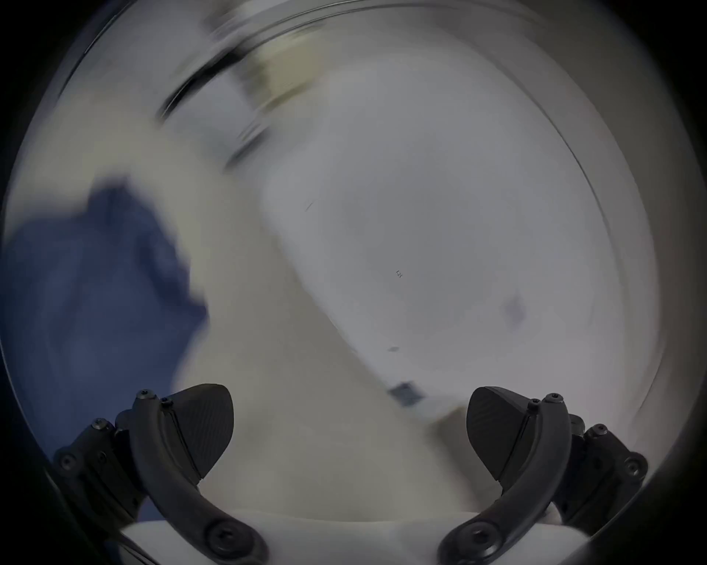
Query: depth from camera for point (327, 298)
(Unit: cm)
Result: 119.4
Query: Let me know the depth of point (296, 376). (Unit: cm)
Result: 51.5
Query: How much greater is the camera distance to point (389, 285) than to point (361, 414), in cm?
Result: 54.4
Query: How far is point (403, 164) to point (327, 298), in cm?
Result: 93.1
